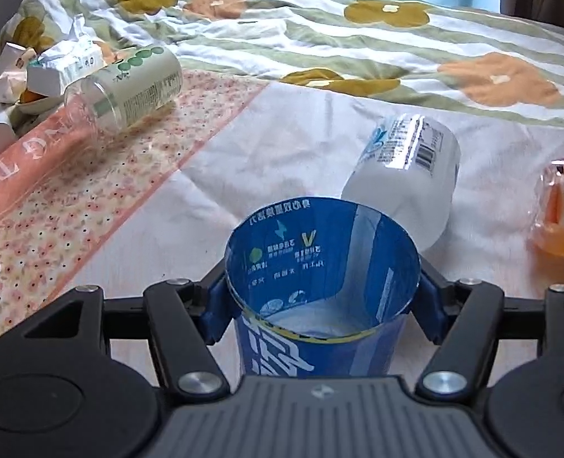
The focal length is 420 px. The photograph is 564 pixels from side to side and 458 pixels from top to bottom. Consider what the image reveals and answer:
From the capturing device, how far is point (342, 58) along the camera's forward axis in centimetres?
87.7

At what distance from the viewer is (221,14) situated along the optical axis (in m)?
1.19

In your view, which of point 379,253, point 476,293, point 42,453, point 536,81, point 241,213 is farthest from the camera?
point 536,81

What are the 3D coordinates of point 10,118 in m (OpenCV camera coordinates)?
(-0.646, -0.231, 0.806)

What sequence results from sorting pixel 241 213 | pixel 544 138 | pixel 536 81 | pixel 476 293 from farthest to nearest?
pixel 536 81, pixel 544 138, pixel 241 213, pixel 476 293

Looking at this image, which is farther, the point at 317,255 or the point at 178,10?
the point at 178,10

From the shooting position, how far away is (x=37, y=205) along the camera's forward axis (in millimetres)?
296

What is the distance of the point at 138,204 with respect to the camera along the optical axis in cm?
28.9

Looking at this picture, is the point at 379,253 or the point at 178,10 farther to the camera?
the point at 178,10

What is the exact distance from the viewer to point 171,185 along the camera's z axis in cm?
30.2

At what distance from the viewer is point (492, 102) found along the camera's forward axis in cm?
70.5

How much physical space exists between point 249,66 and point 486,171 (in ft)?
2.39

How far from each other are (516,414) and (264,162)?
11.02 inches

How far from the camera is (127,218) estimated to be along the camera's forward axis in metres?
0.28

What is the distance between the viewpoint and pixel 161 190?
0.30m

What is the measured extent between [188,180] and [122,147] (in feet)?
0.28

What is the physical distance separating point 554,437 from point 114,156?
35.5 centimetres

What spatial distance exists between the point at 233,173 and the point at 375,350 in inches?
8.60

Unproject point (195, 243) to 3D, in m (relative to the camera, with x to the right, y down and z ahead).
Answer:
(-0.054, 0.010, 0.259)

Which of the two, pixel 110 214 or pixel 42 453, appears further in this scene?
pixel 110 214

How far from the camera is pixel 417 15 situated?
102.2cm

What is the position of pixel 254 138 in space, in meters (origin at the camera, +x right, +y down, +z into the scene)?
(-0.024, -0.075, 0.339)

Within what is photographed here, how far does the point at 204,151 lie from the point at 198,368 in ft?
0.92
